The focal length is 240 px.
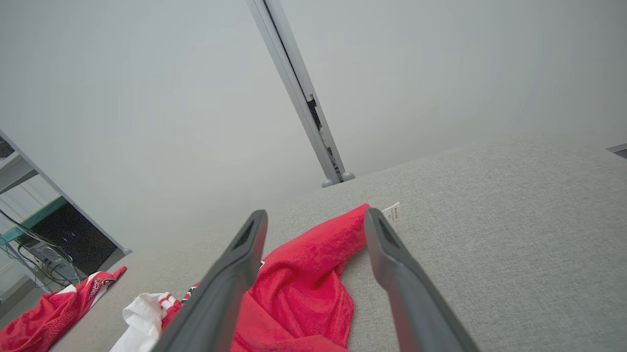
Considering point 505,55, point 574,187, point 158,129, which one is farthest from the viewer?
point 158,129

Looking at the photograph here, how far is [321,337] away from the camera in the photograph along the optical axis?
0.203 metres

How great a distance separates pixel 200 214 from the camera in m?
0.911

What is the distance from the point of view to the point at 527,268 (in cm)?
21.2

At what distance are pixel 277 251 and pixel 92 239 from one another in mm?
1834

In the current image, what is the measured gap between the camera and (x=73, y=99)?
70.5 cm

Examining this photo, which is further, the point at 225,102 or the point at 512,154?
the point at 225,102

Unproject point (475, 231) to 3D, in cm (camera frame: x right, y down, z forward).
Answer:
(18.0, 4.0, 26.5)

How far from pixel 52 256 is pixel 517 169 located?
2.034 metres

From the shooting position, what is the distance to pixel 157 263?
51.2 cm

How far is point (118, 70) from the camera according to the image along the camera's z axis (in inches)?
25.83

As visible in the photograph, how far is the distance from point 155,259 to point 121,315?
0.491 ft

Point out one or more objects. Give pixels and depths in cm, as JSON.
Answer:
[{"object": "garment", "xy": [303, 284], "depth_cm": 25.5}]

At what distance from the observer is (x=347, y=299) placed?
242 millimetres

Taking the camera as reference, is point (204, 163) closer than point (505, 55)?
No

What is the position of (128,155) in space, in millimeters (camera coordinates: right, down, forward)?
(-621, -135, 798)

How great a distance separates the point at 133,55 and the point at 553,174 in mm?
927

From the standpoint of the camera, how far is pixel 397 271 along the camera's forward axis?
78 millimetres
